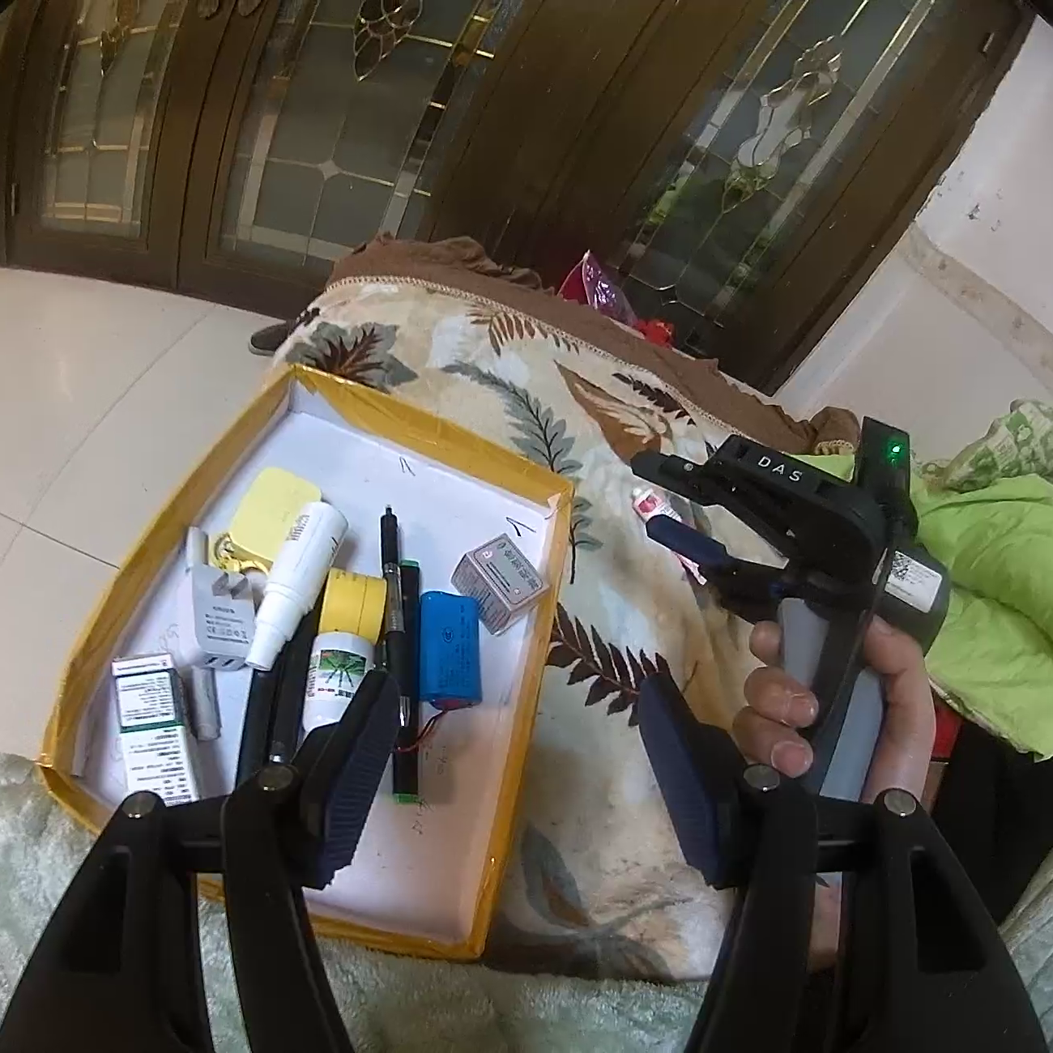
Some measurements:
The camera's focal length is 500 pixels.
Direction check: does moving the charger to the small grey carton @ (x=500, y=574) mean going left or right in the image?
right
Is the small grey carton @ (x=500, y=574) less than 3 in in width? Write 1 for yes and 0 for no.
1
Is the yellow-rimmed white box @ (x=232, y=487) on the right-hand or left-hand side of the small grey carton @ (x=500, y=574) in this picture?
left
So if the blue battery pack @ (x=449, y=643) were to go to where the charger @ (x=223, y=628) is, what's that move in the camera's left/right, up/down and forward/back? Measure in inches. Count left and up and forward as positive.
(4.2, 0.5, -2.4)
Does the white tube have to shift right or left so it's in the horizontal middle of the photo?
right
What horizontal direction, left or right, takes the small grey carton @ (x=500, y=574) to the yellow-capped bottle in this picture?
left
